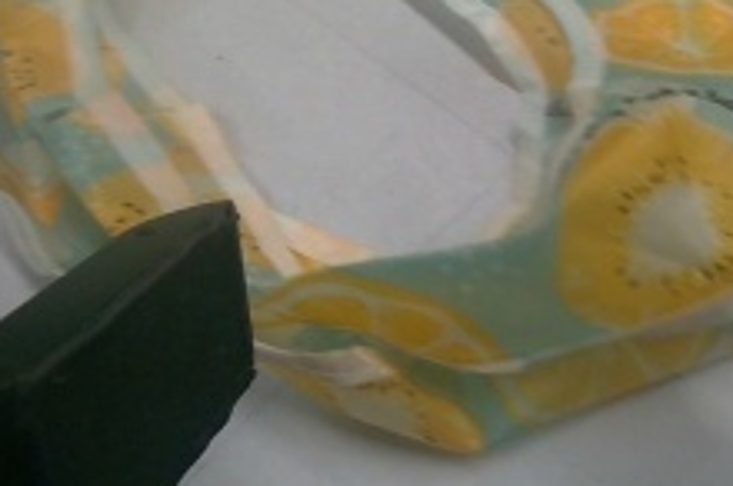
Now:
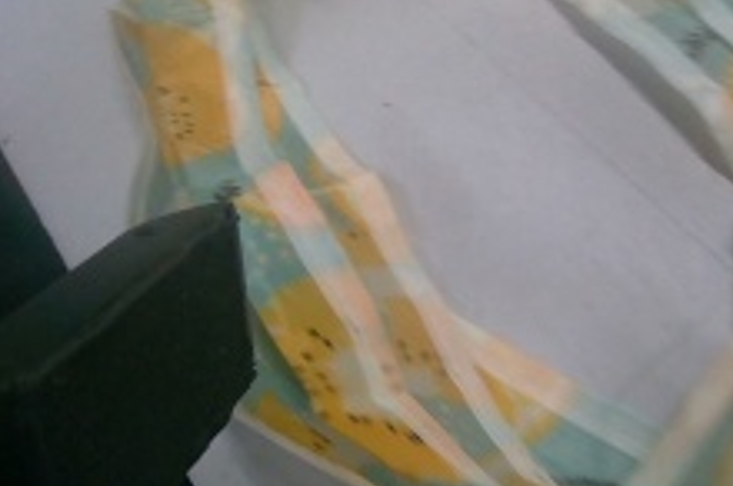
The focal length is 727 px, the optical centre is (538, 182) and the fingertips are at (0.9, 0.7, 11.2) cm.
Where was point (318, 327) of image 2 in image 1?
[133, 202]
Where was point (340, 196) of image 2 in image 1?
[167, 121]
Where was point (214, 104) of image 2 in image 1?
[57, 64]
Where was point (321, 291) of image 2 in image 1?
[140, 178]
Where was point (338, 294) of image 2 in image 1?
[156, 182]
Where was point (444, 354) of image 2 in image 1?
[259, 236]
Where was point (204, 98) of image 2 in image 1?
[47, 58]
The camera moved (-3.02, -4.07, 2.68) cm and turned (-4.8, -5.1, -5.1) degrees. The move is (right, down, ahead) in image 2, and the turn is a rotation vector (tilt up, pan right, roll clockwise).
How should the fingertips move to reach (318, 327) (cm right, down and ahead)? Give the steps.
Same point in image 1: (133, 202)
Lens distortion: small
Without the rotation = (133, 202) rotated by (4.8, 5.1, 5.1) degrees = (215, 110)
Parallax in y = 110 - 327 = -217 px
Pixels from centre = 110 - 182 = -72 px
Depth = (focal length * move down - pixels from centre * move ahead) / parallax = (727 * (-4.07) - (-72) * 2.68) / (-217) = (-2958.89 - (-192.96)) / (-217) = -2765.93 / (-217) = 12.7 cm
Right of the camera = (x - centre x) * depth / focal length = (318 - 538) * 12.7 / 727 = -3.8 cm
Down from the camera = (y - centre y) * depth / focal length = (327 - 182) * 12.7 / 727 = 2.5 cm
Offset = (right, down, depth) - fingertips = (-3.8, 2.5, 12.7) - (0.9, 0.7, 11.2) = (-4.7, 1.8, 1.5) cm
Between the fingers? no
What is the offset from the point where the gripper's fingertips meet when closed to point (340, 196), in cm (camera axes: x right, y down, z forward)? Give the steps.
Same point in image 1: (167, 121)
Lens distortion: small
Without the rotation = (167, 121) rotated by (4.8, 5.1, 5.1) degrees = (250, 34)
Parallax in y = 34 - 196 = -162 px
Pixels from centre = 34 - 182 = -148 px
Depth = (focal length * move down - pixels from centre * move ahead) / parallax = (727 * (-4.07) - (-148) * 2.68) / (-162) = (-2958.89 - (-396.64)) / (-162) = -2562.25 / (-162) = 15.8 cm
Right of the camera = (x - centre x) * depth / focal length = (340 - 538) * 15.8 / 727 = -4.3 cm
Down from the camera = (y - centre y) * depth / focal length = (196 - 182) * 15.8 / 727 = 0.3 cm
Offset = (right, down, depth) - fingertips = (-4.3, 0.3, 15.8) - (0.9, 0.7, 11.2) = (-5.2, -0.4, 4.6) cm
Between the fingers? no
